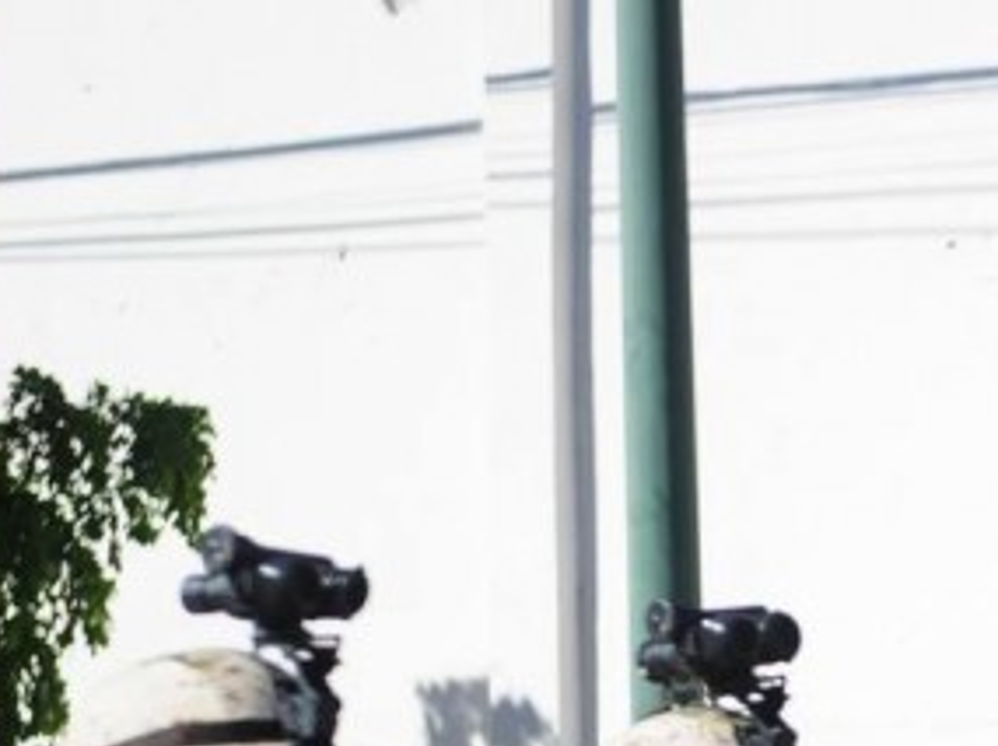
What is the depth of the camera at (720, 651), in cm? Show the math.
Edges: (636, 650), (799, 652)
Physical size ≈ 21.8 cm
Size in the image = √((799 − 636)² + (652 − 650)²) = 163 px
Focal length ≈ 4730 px
Distance from the camera = focal length × physical size / size in the image = 4730 × 21.8 / 163 = 632.6 cm
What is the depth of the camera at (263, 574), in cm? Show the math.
Edges: (194, 546), (368, 599)
Physical size ≈ 21.3 cm
Size in the image = √((368 − 194)² + (599 − 546)²) = 182 px
Distance from the camera = focal length × physical size / size in the image = 4730 × 21.3 / 182 = 553.6 cm
